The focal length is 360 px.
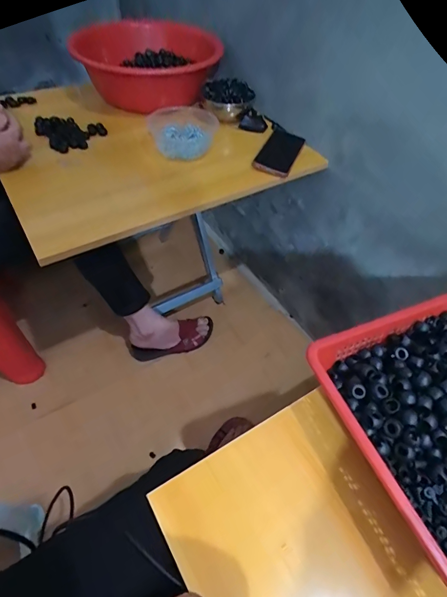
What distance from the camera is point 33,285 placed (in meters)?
0.96

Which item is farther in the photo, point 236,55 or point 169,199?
point 236,55

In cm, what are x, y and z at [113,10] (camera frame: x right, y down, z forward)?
(-45.7, -120.3, 152.0)

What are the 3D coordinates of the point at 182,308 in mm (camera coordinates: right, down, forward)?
(-125, 29, 1114)

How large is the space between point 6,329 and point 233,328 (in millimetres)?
617

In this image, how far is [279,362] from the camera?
109.6 cm

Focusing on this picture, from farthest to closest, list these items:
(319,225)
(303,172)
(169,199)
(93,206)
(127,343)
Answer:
(127,343), (319,225), (303,172), (169,199), (93,206)

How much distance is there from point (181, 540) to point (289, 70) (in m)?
0.90

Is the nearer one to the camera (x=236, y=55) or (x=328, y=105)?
(x=328, y=105)

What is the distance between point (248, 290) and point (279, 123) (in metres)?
0.52

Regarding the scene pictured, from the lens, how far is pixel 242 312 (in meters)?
1.17

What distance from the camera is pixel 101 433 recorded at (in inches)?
36.56

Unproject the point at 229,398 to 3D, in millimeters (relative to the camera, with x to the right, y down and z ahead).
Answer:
(17, 280, 1020)

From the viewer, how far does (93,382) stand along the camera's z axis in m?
0.95

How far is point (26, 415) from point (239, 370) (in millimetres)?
557

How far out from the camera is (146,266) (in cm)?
121.0

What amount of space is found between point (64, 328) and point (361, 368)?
38.93 inches

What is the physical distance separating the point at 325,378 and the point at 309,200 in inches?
25.30

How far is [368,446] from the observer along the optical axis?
1.091ft

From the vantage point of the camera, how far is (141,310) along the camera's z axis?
908 mm

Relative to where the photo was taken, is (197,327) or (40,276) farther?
(197,327)

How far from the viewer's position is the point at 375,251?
0.77m

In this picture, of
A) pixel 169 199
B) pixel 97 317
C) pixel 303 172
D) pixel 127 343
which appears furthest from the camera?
pixel 97 317
